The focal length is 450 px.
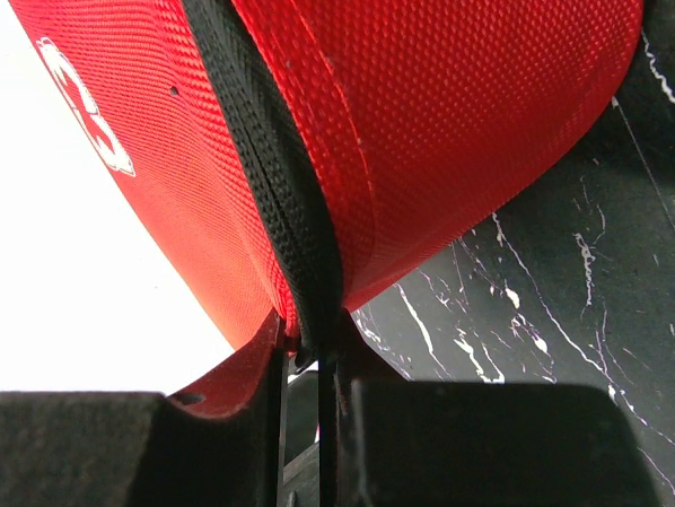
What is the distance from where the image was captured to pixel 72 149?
21.85 inches

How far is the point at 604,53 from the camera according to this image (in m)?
0.09

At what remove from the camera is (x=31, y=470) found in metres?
0.03

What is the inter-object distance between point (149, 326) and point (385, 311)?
0.39m

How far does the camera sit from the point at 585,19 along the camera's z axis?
84mm

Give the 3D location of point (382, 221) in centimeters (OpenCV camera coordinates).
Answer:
(0.9, -0.6, 8.6)

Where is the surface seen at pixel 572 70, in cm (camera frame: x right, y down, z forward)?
(4.7, -3.6, 8.8)

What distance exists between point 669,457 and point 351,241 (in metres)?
0.15

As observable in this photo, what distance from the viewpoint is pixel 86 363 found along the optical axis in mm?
542

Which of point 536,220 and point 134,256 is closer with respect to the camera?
point 536,220

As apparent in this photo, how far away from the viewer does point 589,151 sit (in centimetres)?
12.0

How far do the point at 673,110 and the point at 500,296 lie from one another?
99 millimetres

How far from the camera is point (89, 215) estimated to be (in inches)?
21.86

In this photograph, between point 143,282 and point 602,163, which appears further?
point 143,282

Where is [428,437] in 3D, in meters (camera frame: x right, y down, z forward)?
(0.007, 0.013, 0.031)

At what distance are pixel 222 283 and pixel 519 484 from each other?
19.8cm

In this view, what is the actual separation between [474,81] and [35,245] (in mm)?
601

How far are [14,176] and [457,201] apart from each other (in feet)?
2.00

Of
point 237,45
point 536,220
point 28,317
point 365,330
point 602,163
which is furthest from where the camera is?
point 28,317

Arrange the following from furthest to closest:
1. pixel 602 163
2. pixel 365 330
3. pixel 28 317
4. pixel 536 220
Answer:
pixel 28 317 → pixel 365 330 → pixel 536 220 → pixel 602 163

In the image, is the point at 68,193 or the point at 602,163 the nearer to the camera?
the point at 602,163

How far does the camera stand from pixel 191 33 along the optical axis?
7.2 centimetres

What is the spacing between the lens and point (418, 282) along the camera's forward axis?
0.788 ft
